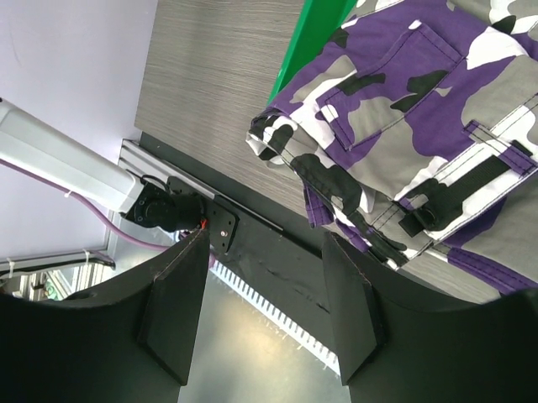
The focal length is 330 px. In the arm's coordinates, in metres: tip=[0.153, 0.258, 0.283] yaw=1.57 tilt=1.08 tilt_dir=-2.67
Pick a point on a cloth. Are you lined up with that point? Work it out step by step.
Cloth: at (417, 96)
Going straight down, the gripper lands at: (388, 227)
Offset right in the image ~ 0.011 m
Offset up in the image ~ 0.118 m
Image right, in the arm's axes = (cos(yaw), sin(yaw)) = (cos(1.57), sin(1.57)) = (0.001, 1.000)
Image up, in the arm's axes = (-sin(yaw), cos(yaw)) = (-1.000, 0.001)
Move = offset right * image right + offset up * image up = 0.011 * (0.001, 1.000) + 0.118 * (-1.000, 0.001) = (-0.118, 0.011) m
New position = tip + move = (0.153, 0.258) + (-0.118, 0.011) = (0.035, 0.269) m
Length of the move = sqrt((-0.118)**2 + 0.011**2) = 0.119 m
Lined up (within 0.02 m)? 0.119 >= 0.02, so no
